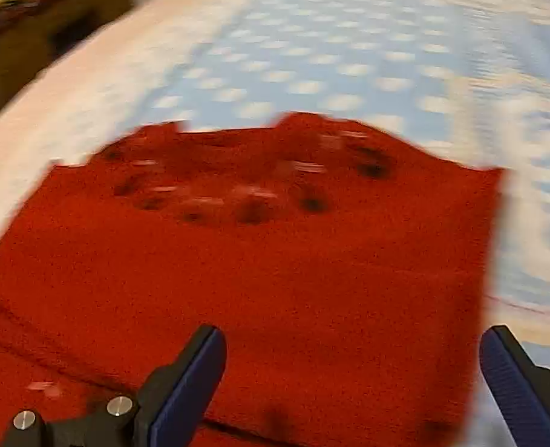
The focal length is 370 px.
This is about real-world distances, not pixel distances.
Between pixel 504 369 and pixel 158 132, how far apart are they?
32.8 cm

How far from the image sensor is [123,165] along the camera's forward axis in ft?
1.128

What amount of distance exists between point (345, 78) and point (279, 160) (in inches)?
6.29

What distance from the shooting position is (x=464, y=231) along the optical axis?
189 mm

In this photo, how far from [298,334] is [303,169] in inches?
5.38

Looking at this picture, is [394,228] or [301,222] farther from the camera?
[301,222]

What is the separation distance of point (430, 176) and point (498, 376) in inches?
7.12

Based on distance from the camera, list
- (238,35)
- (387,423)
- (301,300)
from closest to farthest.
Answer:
(387,423)
(301,300)
(238,35)

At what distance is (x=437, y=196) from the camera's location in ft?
0.725

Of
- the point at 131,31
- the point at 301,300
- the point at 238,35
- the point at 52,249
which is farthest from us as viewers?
the point at 131,31

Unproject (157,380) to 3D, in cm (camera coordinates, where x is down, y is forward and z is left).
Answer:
(3.9, 8.6, 3.1)

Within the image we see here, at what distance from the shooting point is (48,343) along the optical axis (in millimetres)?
213

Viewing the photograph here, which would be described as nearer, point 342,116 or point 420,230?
point 420,230

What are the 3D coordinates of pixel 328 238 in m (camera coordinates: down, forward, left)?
(0.009, 0.224, -0.032)

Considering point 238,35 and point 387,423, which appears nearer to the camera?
point 387,423

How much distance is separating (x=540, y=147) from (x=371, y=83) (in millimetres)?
183

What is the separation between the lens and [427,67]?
368 millimetres

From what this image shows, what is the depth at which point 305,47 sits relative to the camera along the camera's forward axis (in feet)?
1.531

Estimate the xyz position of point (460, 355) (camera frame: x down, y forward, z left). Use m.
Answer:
(0.060, 0.143, -0.081)

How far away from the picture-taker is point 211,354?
104 millimetres

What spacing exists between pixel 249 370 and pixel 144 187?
21.0cm

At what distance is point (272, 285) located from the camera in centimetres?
20.4

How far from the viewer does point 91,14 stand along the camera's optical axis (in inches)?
71.57
